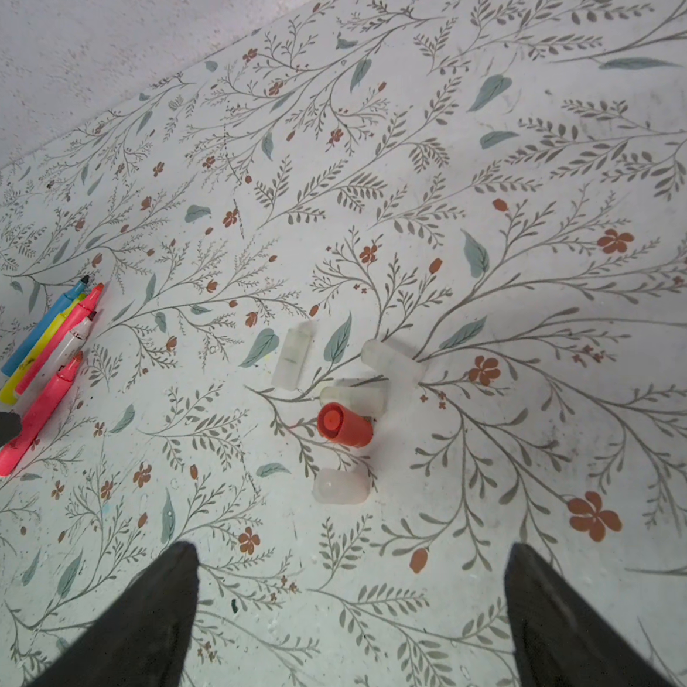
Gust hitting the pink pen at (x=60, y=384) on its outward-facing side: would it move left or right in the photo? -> Right
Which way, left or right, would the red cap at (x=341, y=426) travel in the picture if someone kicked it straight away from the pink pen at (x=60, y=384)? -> Right
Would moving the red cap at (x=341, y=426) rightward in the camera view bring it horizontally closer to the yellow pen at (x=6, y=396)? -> No
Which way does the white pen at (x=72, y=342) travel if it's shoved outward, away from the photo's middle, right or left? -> Left
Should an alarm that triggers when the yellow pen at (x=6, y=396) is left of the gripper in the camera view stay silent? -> No
